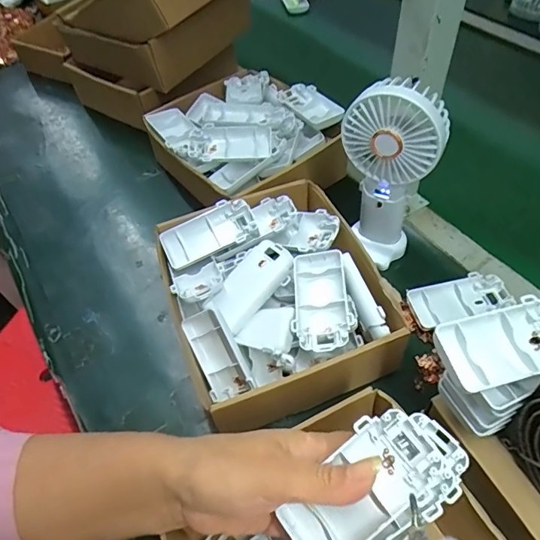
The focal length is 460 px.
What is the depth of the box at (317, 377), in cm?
43.0
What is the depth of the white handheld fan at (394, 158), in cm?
43.4
